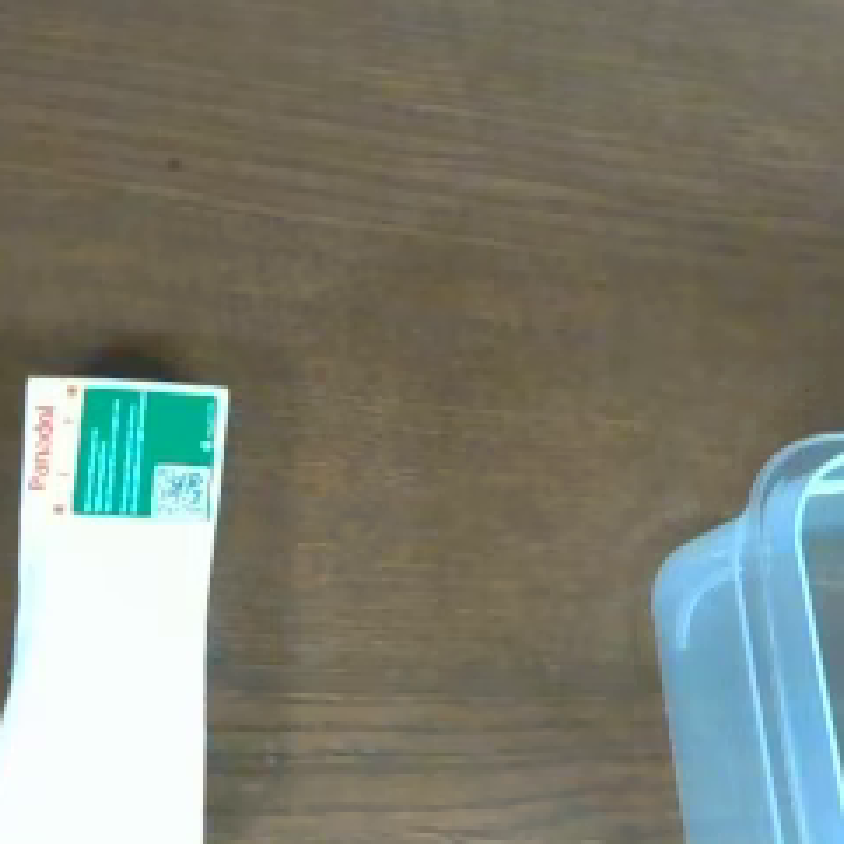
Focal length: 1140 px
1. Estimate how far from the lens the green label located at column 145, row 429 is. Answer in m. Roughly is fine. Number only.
0.29
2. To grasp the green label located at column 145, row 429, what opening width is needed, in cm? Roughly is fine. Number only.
3
